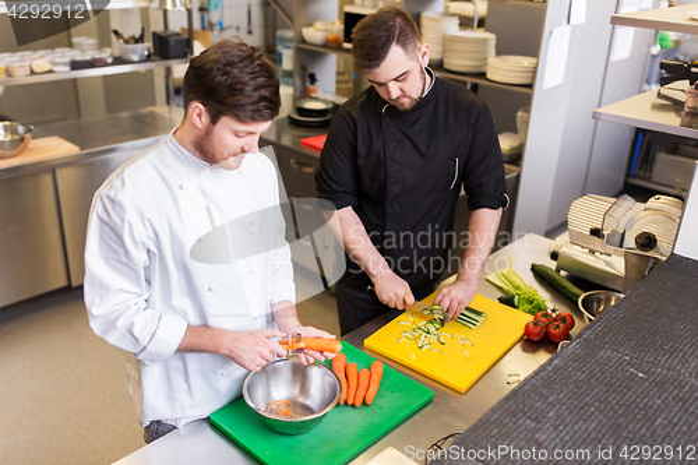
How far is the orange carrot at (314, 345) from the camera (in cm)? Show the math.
Endpoints: (278, 341), (342, 346)
Real size ≈ 14.8 cm
Apparent size = sqrt((342 - 278)^2 + (346 - 341)^2) = 64 px
Focal length ≈ 590 px
Distance = focal length * real size / apparent size = 590 * 14.8 / 64 = 136.4 cm
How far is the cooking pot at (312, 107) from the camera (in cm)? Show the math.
Endpoints: (295, 106), (334, 106)
Real size ≈ 25.3 cm
Apparent size = 334 - 295 = 39 px
Distance = focal length * real size / apparent size = 590 * 25.3 / 39 = 382.7 cm
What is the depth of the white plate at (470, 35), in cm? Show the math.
Endpoints: (445, 33), (495, 37)
Real size ≈ 27.2 cm
Apparent size = sqrt((495 - 445)^2 + (37 - 33)^2) = 50 px
Distance = focal length * real size / apparent size = 590 * 27.2 / 50 = 321.0 cm
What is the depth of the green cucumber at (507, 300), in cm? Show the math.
Endpoints: (498, 300), (520, 300)
Real size ≈ 7.1 cm
Apparent size = 520 - 498 = 22 px
Distance = focal length * real size / apparent size = 590 * 7.1 / 22 = 190.4 cm
